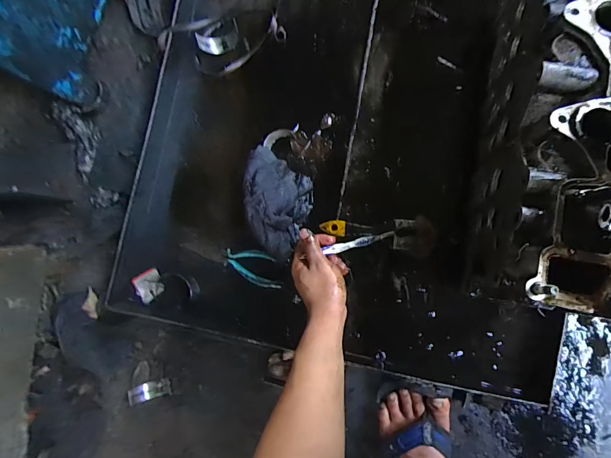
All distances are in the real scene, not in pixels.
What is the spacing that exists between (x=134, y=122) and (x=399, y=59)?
0.496 m

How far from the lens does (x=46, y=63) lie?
2.052 feet

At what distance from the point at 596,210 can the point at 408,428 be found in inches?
15.43

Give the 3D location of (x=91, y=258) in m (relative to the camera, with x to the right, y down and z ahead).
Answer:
(-0.363, 0.051, 0.651)

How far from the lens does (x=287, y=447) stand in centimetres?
34.5

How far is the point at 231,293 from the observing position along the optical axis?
0.611m

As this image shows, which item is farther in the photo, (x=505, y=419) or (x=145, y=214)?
(x=145, y=214)

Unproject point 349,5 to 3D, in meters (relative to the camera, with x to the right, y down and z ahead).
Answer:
(0.077, -0.380, 0.606)

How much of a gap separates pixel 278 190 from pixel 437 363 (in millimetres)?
366

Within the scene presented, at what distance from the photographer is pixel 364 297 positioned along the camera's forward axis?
0.569 metres

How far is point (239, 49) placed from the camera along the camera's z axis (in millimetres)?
640

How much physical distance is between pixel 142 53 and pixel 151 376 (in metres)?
0.582

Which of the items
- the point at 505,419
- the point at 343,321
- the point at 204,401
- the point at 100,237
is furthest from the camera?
the point at 100,237

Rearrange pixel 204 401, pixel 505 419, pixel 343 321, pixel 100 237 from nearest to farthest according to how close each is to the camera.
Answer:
pixel 343 321
pixel 505 419
pixel 204 401
pixel 100 237

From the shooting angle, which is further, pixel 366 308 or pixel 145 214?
pixel 145 214

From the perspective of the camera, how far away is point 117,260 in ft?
1.961

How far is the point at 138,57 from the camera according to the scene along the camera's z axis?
0.698m

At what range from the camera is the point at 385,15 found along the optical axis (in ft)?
1.934

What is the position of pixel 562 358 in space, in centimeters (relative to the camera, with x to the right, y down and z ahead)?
(39.4, 19.8, 52.0)

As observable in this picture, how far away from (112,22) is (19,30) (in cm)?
16.3

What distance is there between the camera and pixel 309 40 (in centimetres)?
61.8

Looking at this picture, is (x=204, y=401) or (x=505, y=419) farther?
(x=204, y=401)

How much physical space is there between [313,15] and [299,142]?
0.227 meters
